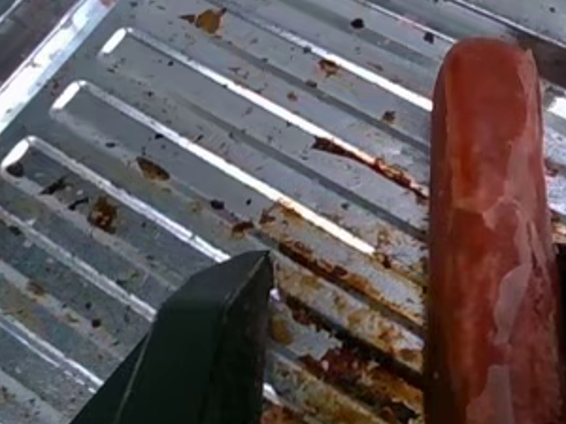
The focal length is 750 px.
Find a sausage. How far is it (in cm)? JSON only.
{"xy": [497, 400], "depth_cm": 8.0}
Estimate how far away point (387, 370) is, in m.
0.106
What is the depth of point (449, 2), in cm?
12.6
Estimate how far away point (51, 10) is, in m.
0.134
